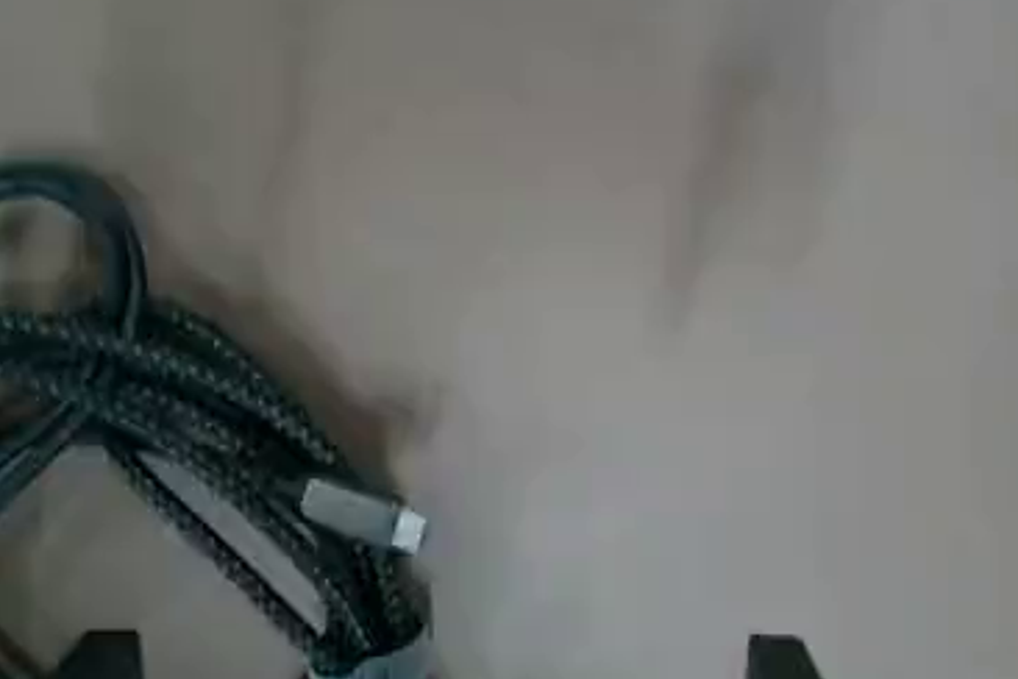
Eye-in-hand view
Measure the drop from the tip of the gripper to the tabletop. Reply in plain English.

The tips are 3.2 inches up.

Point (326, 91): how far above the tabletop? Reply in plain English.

Its height is 0.0 inches.

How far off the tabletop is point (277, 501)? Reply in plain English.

It's 0.6 inches up.

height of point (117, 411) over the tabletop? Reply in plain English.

Its height is 0.7 inches.

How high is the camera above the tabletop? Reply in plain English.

The camera is at 8.8 inches.

